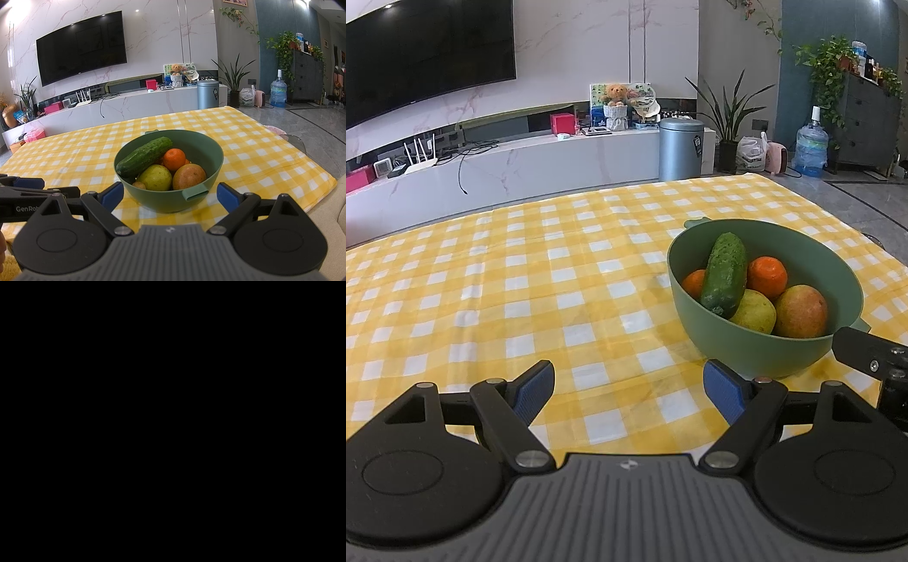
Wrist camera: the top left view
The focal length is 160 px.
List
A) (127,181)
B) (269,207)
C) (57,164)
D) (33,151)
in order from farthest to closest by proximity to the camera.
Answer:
(33,151) → (57,164) → (127,181) → (269,207)

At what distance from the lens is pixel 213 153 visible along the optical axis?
31.0 centimetres

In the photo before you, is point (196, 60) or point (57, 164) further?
point (196, 60)

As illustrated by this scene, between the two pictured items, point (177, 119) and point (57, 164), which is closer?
point (57, 164)

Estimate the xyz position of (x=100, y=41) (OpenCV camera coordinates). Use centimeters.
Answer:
(-82.3, -122.3, 147.6)

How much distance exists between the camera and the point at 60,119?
5.399 ft

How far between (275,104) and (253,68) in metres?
0.65

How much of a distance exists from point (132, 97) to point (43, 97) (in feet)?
4.55

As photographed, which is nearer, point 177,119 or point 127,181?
point 127,181

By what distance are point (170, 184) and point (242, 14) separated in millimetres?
2612

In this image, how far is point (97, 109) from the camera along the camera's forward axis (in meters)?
1.70

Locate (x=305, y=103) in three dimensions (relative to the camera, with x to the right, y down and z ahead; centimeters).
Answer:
(257.1, -82.0, 222.5)

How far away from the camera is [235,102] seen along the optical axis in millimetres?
2025

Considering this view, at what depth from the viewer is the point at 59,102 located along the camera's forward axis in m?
1.73

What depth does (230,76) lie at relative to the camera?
2.00m

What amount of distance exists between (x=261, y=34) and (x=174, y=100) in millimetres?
1820

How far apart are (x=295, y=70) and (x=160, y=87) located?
7.283ft

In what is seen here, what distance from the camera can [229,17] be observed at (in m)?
1.64

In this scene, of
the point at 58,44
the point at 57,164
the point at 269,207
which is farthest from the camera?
the point at 58,44

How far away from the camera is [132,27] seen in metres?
1.54

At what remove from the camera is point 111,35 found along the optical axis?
1.47m

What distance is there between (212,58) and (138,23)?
1.08 meters

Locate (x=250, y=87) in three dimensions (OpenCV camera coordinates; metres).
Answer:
(1.250, -0.908, 2.195)
